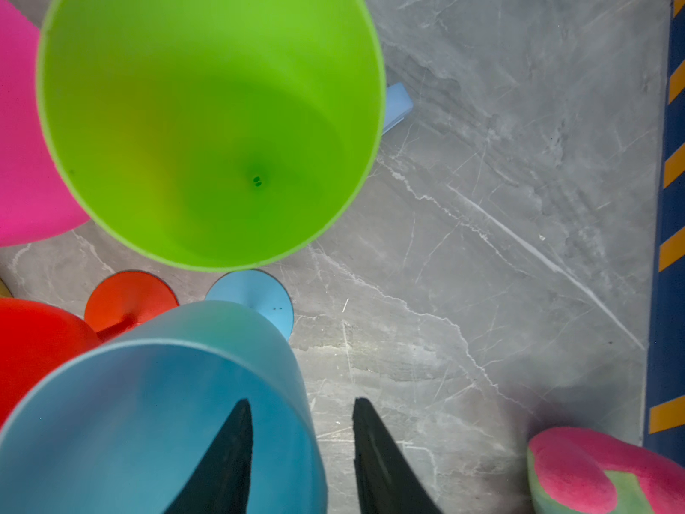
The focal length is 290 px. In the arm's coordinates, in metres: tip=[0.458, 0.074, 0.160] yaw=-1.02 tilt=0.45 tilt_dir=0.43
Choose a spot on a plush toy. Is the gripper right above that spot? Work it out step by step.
Plush toy: pixel (596, 476)
Spot straight below the gripper: (295, 313)
Offset right in the image ~ 0.195 m
Offset up in the image ~ -0.087 m
Image right, in the arm's axes = (cos(yaw), sin(yaw)) = (cos(-1.02), sin(-1.02)) = (0.523, -0.852)
Image up, in the arm's axes = (-sin(yaw), cos(yaw)) = (0.852, 0.523)
Move = offset right * image right + offset up * image up = 0.195 * (0.523, -0.852) + (-0.087) * (0.852, 0.523) = (0.028, -0.212) m
New position = tip + move = (0.458, 0.074) + (0.028, -0.212) = (0.486, -0.138) m
Distance to move = sqrt(0.028**2 + (-0.212)**2) = 0.214 m
Lined up (within 0.02 m)? 0.214 >= 0.02, so no
